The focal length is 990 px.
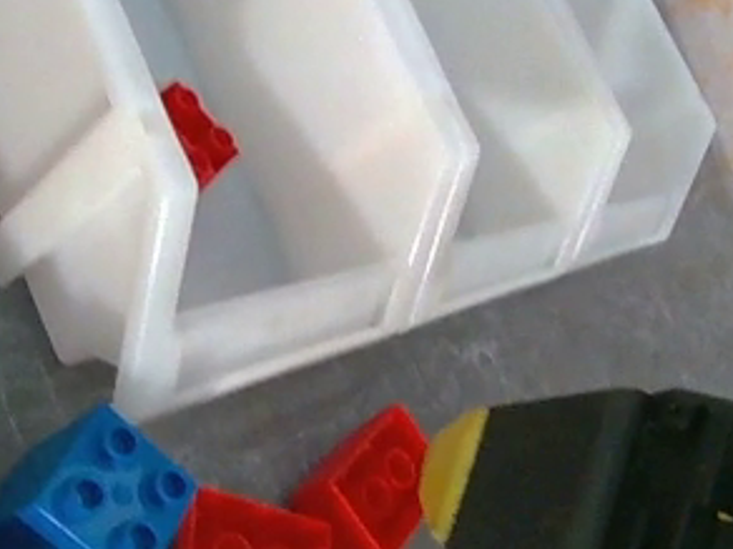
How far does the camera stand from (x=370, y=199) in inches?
12.64

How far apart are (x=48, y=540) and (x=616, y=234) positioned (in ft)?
1.050

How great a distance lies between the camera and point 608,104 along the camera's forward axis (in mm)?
406

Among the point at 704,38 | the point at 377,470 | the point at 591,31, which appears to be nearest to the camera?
the point at 377,470

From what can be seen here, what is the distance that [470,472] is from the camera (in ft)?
0.769

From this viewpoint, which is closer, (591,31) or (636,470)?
(636,470)

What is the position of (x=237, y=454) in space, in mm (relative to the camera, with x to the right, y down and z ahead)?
(-39, 55, 297)

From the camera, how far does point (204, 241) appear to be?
322 mm

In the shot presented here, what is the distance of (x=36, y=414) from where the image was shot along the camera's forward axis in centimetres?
25.6

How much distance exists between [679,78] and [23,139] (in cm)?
34.7

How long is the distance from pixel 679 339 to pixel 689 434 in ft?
1.166

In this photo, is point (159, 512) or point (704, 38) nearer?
point (159, 512)

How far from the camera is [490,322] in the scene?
16.76 inches

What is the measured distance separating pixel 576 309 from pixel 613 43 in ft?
0.457

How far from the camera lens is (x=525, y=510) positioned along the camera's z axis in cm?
22.3

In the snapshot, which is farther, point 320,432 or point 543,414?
point 320,432

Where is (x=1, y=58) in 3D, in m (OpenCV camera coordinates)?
(-0.096, -0.057, 0.258)

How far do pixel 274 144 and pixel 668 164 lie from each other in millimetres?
247

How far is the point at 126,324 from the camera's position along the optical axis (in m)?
0.231

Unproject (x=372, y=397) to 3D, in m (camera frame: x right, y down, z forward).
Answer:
(0.002, 0.044, 0.352)

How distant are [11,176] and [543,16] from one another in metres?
0.236

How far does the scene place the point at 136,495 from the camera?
0.730 ft

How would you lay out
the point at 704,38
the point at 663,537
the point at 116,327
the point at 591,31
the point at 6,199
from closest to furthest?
the point at 663,537
the point at 116,327
the point at 6,199
the point at 591,31
the point at 704,38
